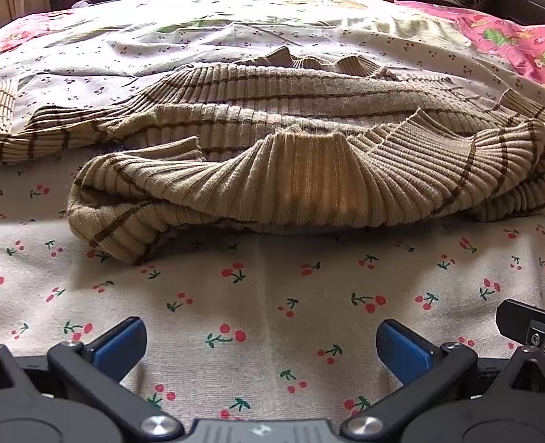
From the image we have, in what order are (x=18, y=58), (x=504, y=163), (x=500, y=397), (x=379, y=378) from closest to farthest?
(x=500, y=397), (x=379, y=378), (x=504, y=163), (x=18, y=58)

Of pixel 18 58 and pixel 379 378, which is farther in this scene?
pixel 18 58

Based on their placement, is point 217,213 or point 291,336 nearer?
point 291,336

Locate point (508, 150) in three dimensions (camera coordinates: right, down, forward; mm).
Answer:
(191, -60, 234)

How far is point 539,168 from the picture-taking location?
9.42 inches

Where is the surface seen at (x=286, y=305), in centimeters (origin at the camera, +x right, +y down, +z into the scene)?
(0.7, 4.2, 17.5)

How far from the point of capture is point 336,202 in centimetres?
18.5

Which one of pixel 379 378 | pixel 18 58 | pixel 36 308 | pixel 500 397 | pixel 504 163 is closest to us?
pixel 500 397

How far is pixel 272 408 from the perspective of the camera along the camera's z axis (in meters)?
0.14

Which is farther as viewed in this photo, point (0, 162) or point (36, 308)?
point (0, 162)

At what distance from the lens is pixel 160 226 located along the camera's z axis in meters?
0.20

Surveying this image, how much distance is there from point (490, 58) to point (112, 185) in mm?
738

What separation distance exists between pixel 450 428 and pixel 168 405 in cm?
12.0

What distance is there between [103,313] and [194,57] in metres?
0.37

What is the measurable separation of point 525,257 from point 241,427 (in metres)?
0.23

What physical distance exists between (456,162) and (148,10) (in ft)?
2.94

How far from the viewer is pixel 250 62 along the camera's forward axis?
0.39 m

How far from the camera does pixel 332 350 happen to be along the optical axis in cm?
15.6

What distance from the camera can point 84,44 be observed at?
0.50 metres

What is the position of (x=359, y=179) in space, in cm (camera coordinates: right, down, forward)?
(4.6, -2.3, 18.5)

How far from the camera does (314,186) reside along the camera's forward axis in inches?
7.12

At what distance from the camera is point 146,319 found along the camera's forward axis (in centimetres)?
16.5

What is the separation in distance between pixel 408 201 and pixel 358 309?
0.07 meters
